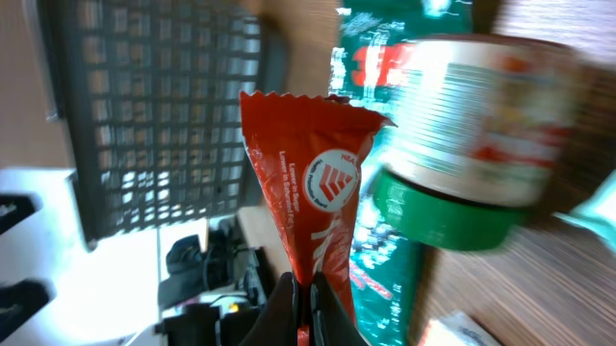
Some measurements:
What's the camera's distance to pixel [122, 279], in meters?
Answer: 2.811 meters.
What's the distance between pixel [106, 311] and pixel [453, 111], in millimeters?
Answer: 3524 millimeters.
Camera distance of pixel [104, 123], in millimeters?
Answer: 384 millimeters.
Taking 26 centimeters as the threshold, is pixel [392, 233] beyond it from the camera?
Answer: No.
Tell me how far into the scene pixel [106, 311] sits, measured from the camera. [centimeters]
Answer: 281.1 centimeters.
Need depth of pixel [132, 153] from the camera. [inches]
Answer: 16.7 inches.
